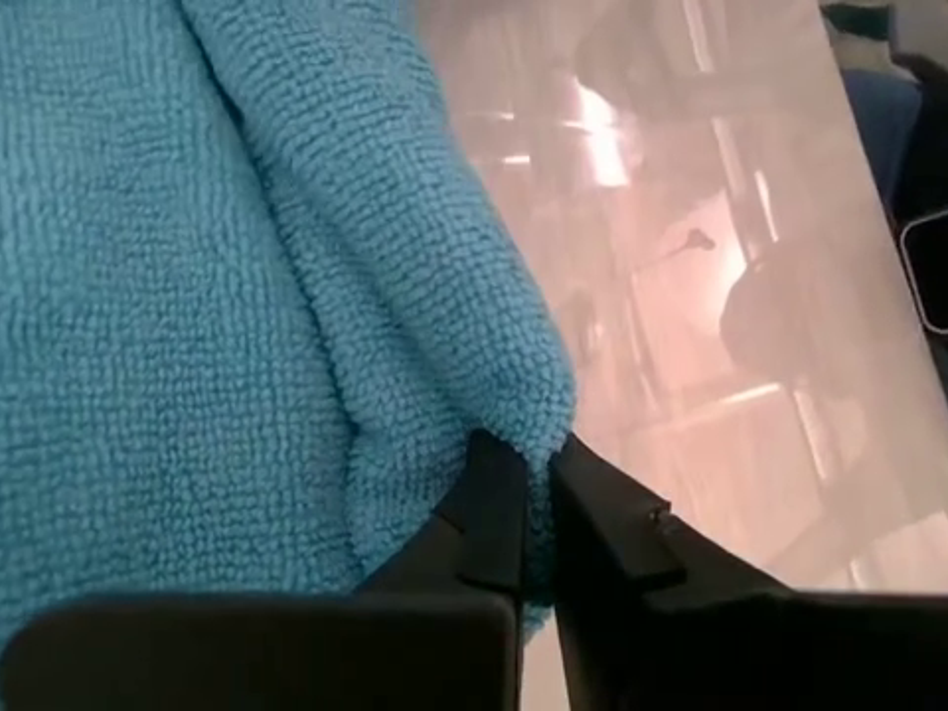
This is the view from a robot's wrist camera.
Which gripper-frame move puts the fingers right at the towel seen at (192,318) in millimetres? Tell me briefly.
I'd say 54 mm to the left, 27 mm up and 1 mm forward.
